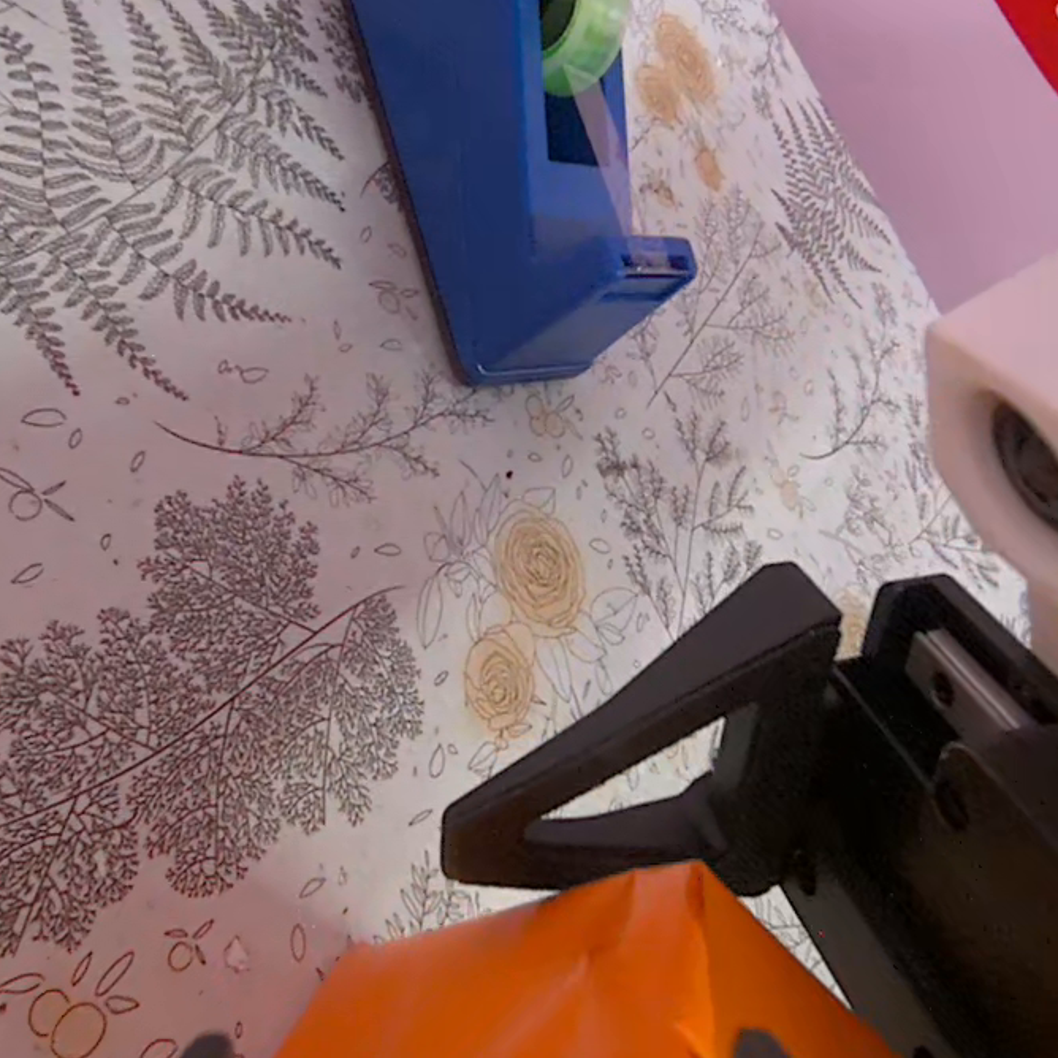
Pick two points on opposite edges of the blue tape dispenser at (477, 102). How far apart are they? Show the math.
Real span ≈ 7.7 cm
Edges: (385, 129), (616, 63)
Span in pixels = √((616 − 385)² + (129 − 63)²) = 240 px
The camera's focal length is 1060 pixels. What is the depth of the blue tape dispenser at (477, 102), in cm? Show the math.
Distance from the camera = focal length × real span / span in pixels = 1060 × 7.7 / 240 = 34.0 cm
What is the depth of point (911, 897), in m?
0.19
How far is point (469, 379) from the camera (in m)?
0.35
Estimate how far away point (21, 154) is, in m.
0.27
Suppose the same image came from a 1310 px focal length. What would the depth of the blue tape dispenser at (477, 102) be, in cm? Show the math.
Distance from the camera = focal length × real span / span in pixels = 1310 × 7.7 / 240 = 42.0 cm
